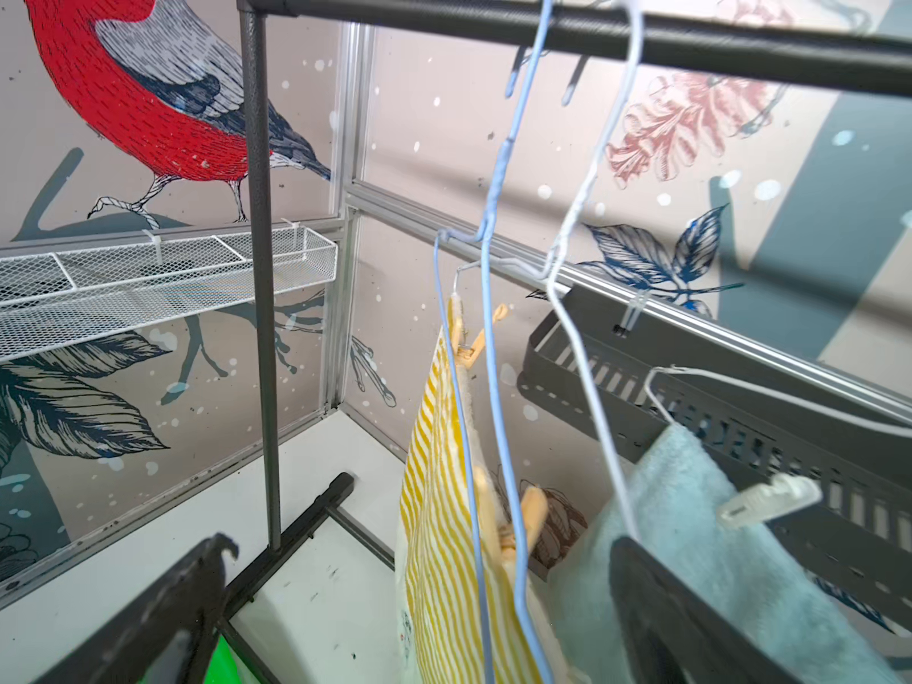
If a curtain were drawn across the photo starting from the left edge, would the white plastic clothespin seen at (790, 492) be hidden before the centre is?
no
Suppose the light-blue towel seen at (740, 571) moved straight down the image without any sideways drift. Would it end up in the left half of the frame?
no
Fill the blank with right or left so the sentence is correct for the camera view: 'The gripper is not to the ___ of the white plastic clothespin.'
right
